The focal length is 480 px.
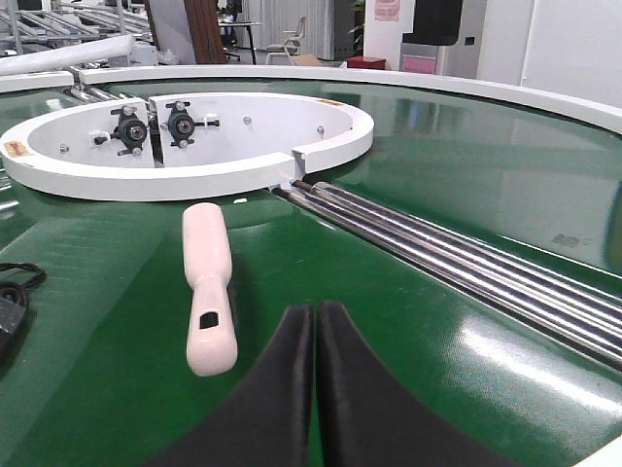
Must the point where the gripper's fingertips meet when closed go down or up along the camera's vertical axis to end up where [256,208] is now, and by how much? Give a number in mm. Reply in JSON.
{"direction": "up", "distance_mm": 42}

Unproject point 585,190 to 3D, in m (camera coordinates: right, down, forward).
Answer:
(0.389, -0.040, 0.697)

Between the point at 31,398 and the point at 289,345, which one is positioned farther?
the point at 31,398

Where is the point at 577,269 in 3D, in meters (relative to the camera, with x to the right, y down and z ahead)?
(0.264, 0.052, 0.487)

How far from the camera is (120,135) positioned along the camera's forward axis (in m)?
1.003

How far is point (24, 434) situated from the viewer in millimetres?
298

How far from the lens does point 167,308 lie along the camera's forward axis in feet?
1.373

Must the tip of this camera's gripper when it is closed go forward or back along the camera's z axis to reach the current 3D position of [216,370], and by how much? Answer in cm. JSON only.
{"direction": "forward", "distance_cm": 12.1}

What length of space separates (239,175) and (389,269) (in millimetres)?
261

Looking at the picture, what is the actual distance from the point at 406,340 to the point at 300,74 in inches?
54.99

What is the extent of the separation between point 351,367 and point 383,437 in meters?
0.022

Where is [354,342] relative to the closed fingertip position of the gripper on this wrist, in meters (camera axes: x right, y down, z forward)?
(0.008, -0.006, -0.026)

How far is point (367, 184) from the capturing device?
0.719 m

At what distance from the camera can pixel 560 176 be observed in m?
0.750

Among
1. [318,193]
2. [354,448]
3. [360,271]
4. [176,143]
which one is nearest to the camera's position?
[354,448]

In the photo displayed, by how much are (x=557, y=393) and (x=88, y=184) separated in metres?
0.560

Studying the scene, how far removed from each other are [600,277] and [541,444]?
0.245 metres

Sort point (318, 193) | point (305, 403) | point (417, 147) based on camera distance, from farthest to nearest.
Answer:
1. point (417, 147)
2. point (318, 193)
3. point (305, 403)

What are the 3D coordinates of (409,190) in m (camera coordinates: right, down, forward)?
(0.137, -0.040, 0.695)

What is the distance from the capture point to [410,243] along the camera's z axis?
0.532 meters

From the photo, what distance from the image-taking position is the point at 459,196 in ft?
2.216

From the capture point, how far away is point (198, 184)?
622 millimetres

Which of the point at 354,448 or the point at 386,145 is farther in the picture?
the point at 386,145

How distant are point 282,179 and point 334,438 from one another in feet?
1.989

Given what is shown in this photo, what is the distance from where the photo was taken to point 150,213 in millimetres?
597

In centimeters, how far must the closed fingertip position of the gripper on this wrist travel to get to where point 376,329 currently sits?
28.1

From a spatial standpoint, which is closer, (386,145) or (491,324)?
(491,324)
